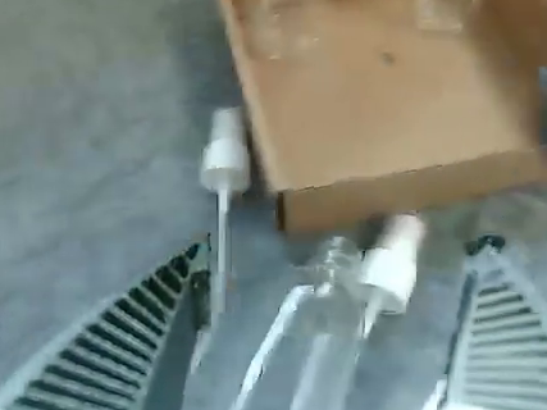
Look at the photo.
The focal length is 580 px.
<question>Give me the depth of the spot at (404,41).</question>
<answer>12.5 in</answer>
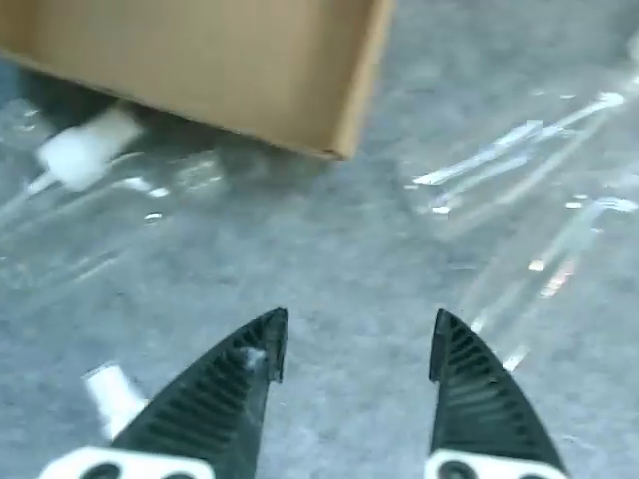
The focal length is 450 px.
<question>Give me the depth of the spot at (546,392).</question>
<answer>8.9 in</answer>
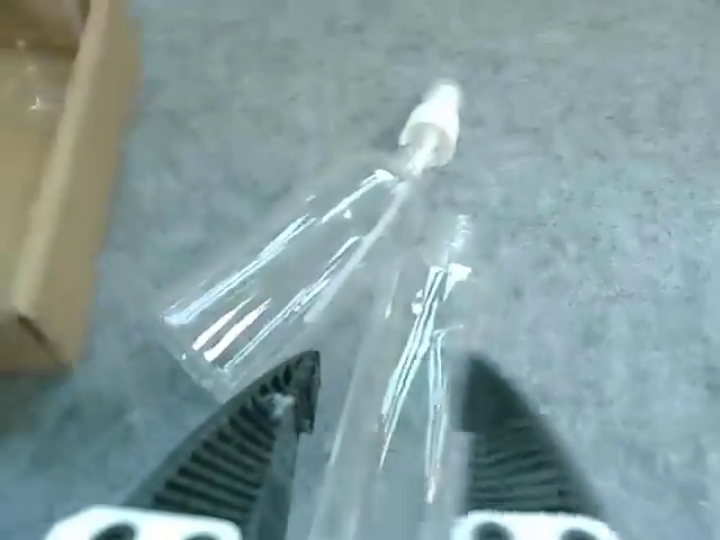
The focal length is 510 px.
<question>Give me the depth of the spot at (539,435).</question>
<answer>3.7 in</answer>
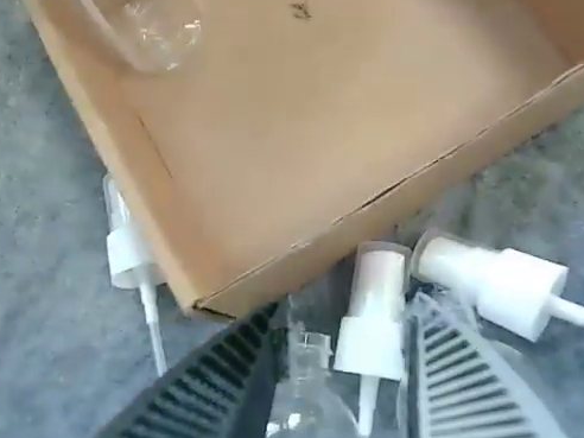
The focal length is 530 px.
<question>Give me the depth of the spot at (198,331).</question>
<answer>7.5 in</answer>
